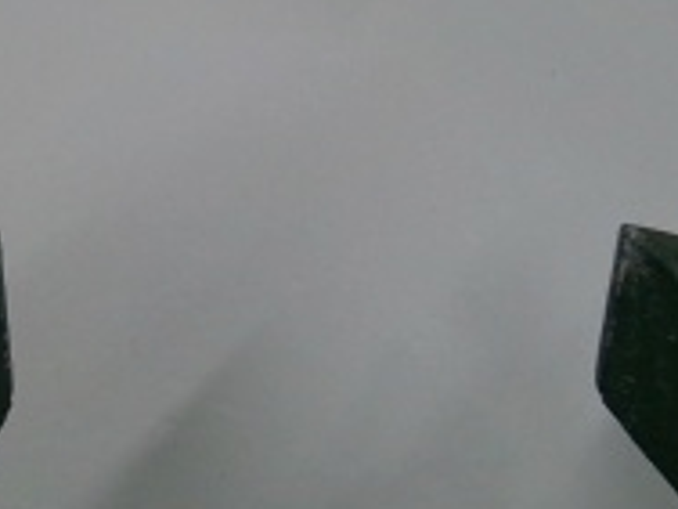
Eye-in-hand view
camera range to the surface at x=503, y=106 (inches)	6.4
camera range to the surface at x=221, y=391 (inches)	5.2
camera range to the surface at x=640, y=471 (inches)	4.8
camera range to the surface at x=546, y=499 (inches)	4.7
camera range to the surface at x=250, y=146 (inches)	6.4
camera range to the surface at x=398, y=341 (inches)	5.3
